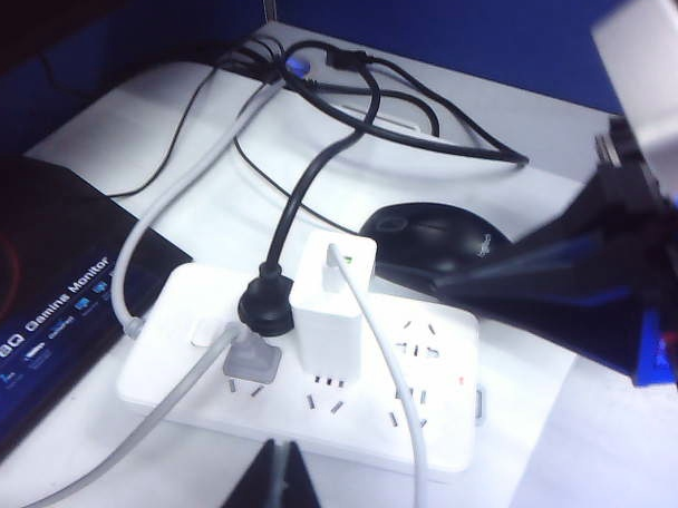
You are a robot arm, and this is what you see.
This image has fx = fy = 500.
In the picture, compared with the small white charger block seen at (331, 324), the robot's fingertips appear lower.
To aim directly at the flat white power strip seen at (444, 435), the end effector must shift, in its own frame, down.
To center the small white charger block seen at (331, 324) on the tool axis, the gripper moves 0.9 cm to the right and 5.6 cm down.
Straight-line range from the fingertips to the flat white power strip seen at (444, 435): 17.2 cm.
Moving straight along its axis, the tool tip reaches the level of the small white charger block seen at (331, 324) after 10.7 cm.
